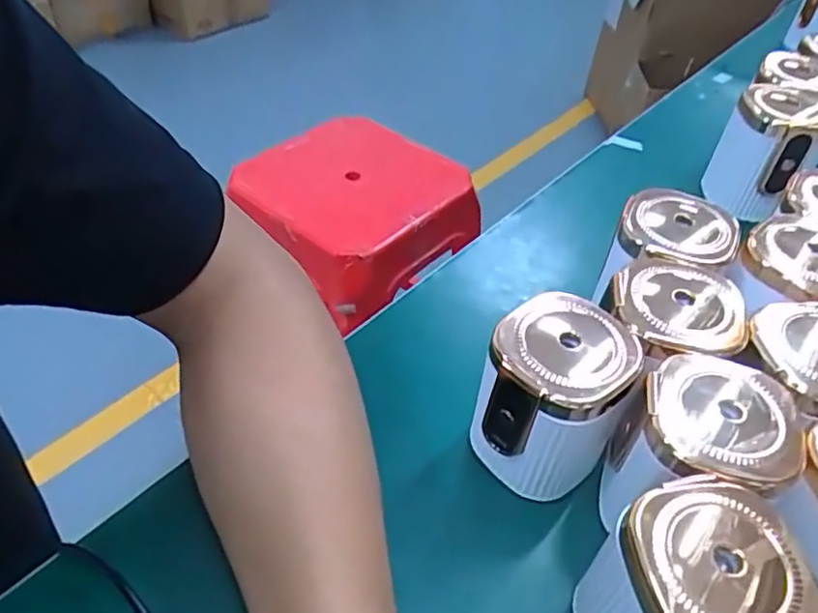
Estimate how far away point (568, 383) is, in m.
0.248
